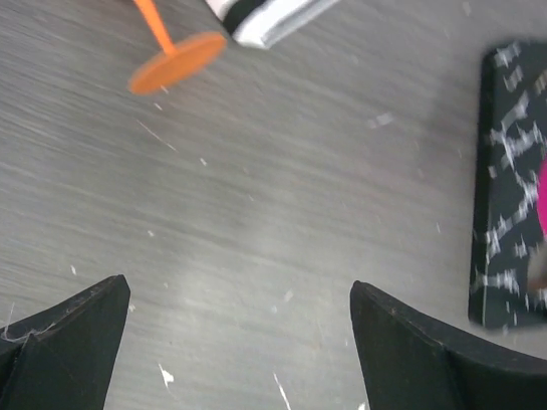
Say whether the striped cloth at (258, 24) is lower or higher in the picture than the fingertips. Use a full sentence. The striped cloth at (258, 24) is higher in the picture.
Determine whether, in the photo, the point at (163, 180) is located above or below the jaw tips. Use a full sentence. The point at (163, 180) appears above the jaw tips in the photo.
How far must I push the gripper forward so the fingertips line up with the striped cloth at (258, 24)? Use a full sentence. Looking down the gripper's axis, the fingertips are behind the striped cloth at (258, 24) by 23 centimeters.
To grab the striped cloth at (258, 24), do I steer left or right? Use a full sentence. From the hand's current position, the striped cloth at (258, 24) is to the right.
